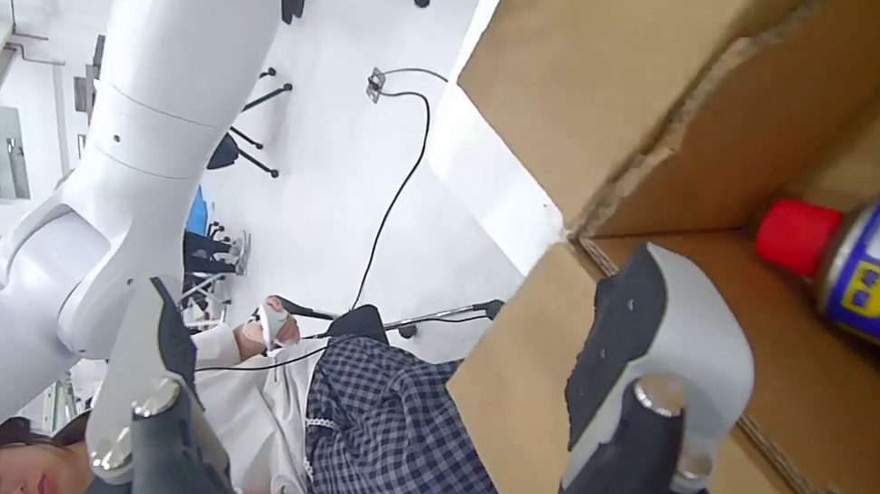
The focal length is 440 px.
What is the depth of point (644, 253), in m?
0.094
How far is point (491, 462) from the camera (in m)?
0.219
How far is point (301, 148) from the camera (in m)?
2.559
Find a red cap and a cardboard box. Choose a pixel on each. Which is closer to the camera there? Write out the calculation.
Red cap: at (795, 231), depth ≈ 19.0 cm
Cardboard box: at (742, 8), depth ≈ 12.3 cm
Depths: 12.3 < 19.0
Closer to the camera: cardboard box
